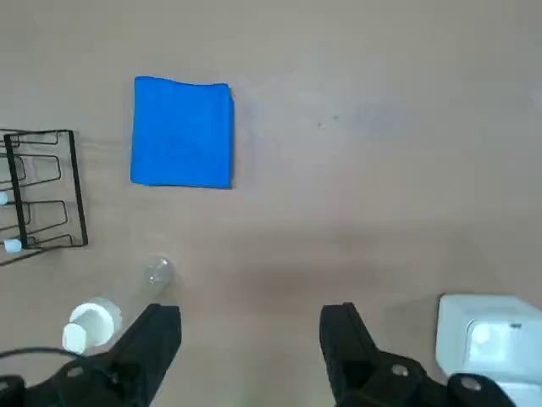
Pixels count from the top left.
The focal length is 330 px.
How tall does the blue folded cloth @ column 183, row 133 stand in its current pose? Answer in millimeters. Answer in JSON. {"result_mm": 40}
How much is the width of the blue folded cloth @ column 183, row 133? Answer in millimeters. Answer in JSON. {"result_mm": 176}
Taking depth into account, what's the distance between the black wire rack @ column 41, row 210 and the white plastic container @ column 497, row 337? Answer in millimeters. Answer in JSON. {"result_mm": 911}
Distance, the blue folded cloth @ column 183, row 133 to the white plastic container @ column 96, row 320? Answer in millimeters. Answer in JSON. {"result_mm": 327}
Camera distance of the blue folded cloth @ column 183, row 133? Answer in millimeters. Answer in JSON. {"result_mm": 579}
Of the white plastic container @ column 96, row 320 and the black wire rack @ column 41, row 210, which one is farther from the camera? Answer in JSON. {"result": "black wire rack"}
